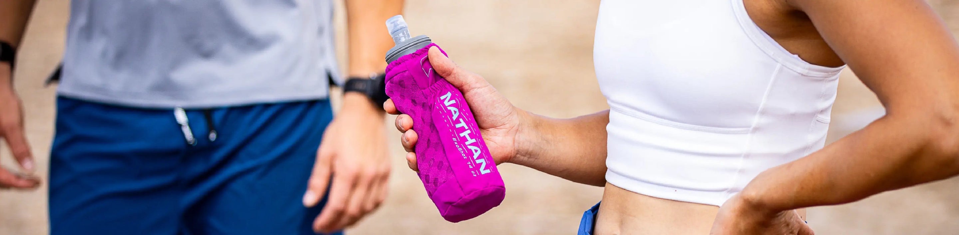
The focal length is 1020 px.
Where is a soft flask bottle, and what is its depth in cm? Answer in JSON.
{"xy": [441, 130], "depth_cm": 113.7}
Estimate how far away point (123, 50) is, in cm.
143.9
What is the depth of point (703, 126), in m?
1.094
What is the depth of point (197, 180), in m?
1.479
